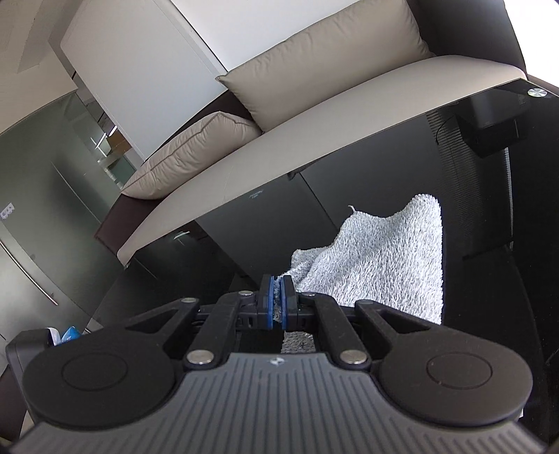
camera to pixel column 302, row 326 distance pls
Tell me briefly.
That's 0.094 meters.

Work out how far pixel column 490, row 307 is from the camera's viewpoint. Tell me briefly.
It's roughly 0.123 meters from the lens.

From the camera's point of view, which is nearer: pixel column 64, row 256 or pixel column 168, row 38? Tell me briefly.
Pixel column 168, row 38 is nearer the lens.

